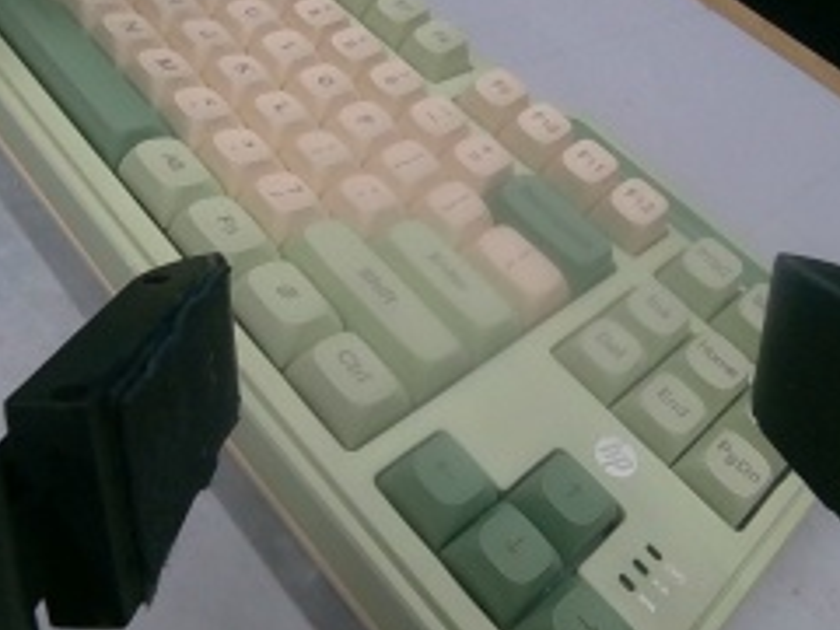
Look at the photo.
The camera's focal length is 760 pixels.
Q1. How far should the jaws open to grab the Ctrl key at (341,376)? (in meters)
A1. 0.023 m

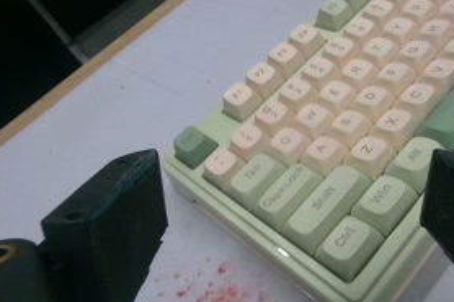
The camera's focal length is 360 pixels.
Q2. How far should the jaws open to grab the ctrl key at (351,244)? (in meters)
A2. 0.016 m

